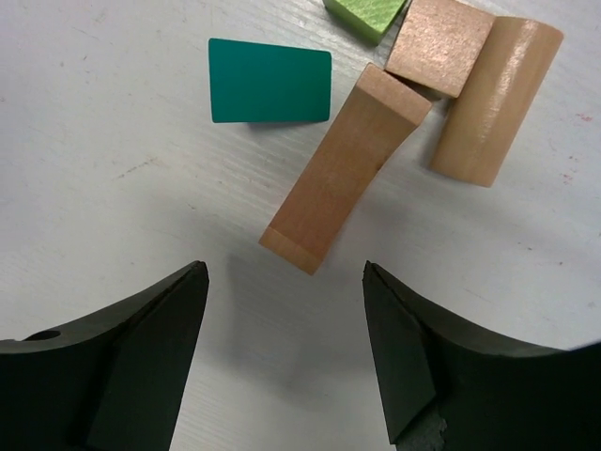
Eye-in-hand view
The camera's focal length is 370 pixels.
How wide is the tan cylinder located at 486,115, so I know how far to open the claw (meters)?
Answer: Around 0.022 meters across.
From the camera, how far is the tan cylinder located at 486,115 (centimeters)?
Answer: I'd estimate 11.7 centimeters.
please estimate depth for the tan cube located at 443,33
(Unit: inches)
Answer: It's about 4.3 inches away.
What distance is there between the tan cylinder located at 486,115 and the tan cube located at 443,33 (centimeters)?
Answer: 2.9 centimeters
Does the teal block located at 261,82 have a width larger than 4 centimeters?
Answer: no
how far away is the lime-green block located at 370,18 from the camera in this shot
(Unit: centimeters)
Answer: It's about 11.1 centimeters away.
